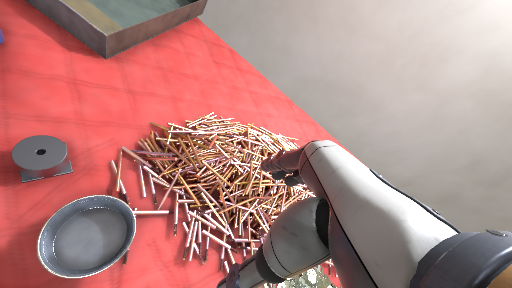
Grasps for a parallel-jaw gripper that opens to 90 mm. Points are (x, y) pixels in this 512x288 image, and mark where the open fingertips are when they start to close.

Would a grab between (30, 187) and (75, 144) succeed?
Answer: Yes

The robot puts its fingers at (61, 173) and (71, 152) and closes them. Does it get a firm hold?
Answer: No

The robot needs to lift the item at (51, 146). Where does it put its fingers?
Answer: [[6, 165], [77, 154]]

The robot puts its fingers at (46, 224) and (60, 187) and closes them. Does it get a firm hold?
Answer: No

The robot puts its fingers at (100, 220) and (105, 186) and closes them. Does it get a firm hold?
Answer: Yes

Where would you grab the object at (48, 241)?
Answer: [[66, 281], [100, 218]]

